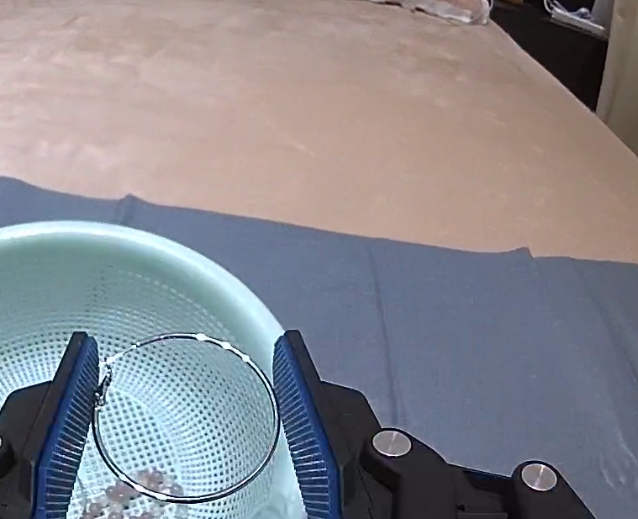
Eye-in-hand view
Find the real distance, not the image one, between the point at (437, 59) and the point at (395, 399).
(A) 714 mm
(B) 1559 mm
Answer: (A) 714 mm
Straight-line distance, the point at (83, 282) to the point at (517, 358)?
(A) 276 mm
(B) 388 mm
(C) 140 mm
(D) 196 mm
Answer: (A) 276 mm
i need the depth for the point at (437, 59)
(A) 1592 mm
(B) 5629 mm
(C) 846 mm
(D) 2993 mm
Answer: (C) 846 mm
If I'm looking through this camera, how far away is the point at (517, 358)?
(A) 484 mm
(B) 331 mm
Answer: (B) 331 mm
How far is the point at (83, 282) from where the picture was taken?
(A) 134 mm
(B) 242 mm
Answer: (B) 242 mm
